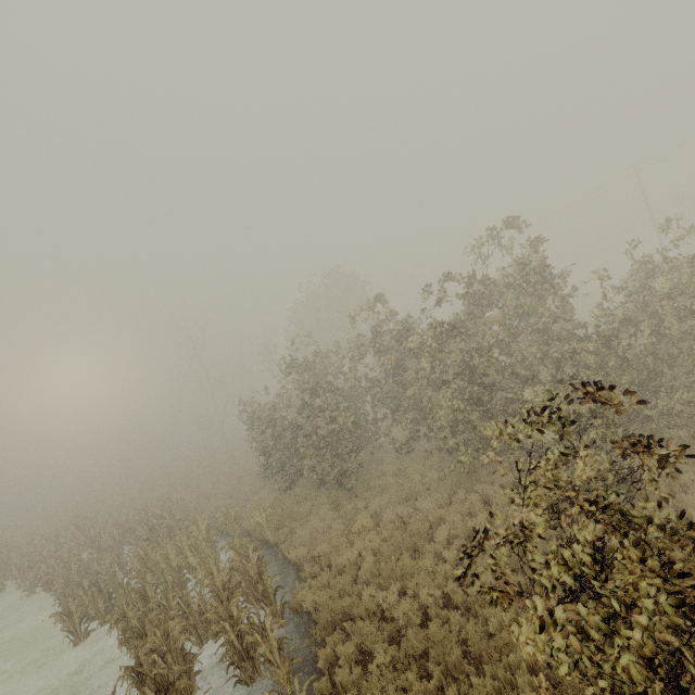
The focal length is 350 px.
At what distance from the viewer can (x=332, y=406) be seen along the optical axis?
45.6 feet

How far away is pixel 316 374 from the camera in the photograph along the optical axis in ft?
62.1

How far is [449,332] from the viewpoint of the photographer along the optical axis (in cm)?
1050

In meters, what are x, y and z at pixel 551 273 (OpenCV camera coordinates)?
(6.22, -2.27, 10.62)

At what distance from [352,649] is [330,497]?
7.47 m

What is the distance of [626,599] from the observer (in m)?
2.46

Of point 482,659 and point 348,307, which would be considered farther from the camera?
point 348,307

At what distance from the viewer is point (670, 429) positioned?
898 cm

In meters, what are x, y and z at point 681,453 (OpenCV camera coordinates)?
(2.54, 0.81, 2.64)

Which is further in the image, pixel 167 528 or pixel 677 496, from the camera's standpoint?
pixel 167 528

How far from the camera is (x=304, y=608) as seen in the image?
7.96 metres

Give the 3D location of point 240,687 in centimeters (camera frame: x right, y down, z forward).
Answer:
(-224, 714, 729)

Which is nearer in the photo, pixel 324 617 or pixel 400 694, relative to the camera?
pixel 400 694

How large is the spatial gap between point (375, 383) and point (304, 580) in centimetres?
817

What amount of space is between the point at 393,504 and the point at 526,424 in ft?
31.5

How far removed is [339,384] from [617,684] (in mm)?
14157

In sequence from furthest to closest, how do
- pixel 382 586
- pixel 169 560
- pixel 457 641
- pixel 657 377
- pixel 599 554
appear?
pixel 169 560 → pixel 657 377 → pixel 382 586 → pixel 457 641 → pixel 599 554

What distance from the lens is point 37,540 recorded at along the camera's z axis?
70.0 feet

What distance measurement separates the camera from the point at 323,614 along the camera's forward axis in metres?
7.50

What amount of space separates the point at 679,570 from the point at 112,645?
14869 millimetres

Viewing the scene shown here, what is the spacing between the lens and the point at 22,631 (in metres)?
14.2

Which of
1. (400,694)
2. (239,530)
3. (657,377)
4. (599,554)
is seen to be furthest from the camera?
(239,530)
